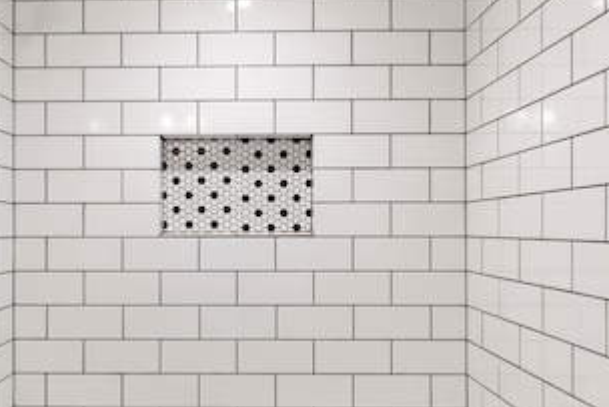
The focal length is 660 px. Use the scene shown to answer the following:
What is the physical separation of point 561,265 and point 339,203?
770 mm

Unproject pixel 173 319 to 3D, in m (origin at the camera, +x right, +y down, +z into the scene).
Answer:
(-0.40, 0.36, 1.97)

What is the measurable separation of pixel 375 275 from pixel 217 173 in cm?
58

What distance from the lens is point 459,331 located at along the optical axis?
2033mm

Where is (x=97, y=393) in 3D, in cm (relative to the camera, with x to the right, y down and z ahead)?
(-64, 58, 196)

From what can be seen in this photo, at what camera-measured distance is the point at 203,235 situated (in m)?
2.00

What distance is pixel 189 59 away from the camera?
1994 millimetres

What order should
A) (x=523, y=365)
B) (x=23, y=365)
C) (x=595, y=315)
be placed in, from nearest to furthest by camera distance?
(x=595, y=315), (x=523, y=365), (x=23, y=365)

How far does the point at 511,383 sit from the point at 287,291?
2.23 ft

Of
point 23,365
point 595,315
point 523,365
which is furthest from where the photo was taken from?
point 23,365

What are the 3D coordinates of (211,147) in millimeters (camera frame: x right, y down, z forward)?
(-297, -175, 2061)

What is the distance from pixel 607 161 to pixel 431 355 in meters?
0.98

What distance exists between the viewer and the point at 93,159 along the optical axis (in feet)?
6.49

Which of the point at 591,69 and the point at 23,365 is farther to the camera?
the point at 23,365

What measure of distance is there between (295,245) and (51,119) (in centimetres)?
84

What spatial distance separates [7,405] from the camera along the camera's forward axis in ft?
6.16

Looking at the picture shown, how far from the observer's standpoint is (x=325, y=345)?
78.9 inches

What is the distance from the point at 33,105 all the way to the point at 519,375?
1.57 meters

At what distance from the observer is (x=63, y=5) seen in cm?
199

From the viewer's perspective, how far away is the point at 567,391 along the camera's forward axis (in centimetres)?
136

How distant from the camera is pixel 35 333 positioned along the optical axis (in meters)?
1.94

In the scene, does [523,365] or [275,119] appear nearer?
[523,365]
